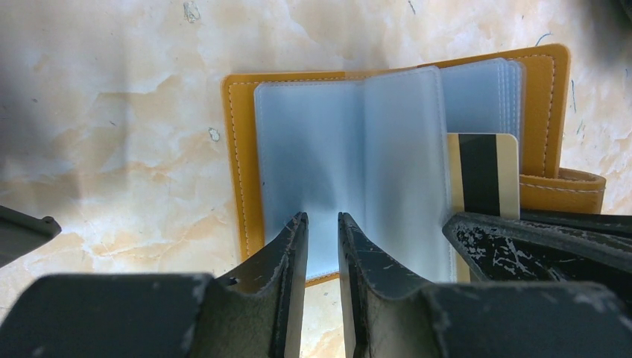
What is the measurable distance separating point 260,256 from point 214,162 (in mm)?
58

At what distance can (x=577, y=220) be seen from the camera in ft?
0.307

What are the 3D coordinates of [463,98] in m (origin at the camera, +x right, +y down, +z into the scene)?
(0.051, -0.029, 0.116)

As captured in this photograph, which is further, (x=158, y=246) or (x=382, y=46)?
(x=382, y=46)

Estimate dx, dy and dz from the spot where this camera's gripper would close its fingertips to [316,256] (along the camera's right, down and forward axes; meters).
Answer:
(-0.002, 0.020, 0.012)

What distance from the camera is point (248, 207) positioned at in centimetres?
14.4

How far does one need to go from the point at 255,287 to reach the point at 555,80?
0.362 feet

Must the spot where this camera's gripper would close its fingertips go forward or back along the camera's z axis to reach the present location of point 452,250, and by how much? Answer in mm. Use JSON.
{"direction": "back", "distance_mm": 27}

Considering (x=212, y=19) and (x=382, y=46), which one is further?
(x=382, y=46)

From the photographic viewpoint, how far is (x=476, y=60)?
0.120m

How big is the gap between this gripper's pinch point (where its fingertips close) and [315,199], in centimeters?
1.0

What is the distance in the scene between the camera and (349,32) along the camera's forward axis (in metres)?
0.150

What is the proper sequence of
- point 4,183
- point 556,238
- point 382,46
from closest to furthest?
point 556,238, point 4,183, point 382,46

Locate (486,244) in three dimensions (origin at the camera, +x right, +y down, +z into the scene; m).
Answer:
(0.054, 0.021, 0.105)

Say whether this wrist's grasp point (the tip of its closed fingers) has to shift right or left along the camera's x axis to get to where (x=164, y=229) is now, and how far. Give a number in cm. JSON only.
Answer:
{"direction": "left", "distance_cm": 6.5}

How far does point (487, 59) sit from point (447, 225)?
0.063m

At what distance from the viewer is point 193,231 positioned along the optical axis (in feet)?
0.452

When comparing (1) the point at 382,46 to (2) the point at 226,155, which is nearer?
(2) the point at 226,155

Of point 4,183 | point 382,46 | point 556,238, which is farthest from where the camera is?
point 382,46

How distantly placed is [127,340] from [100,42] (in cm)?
12.0

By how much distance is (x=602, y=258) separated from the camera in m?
0.079

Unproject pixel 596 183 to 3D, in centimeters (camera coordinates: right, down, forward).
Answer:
(8.3, 0.1, 9.6)

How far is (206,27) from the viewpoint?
126 mm

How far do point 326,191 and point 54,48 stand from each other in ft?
0.374

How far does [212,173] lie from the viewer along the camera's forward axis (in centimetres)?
13.7

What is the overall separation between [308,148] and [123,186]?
0.249 ft

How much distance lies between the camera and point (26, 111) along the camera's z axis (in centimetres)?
10.8
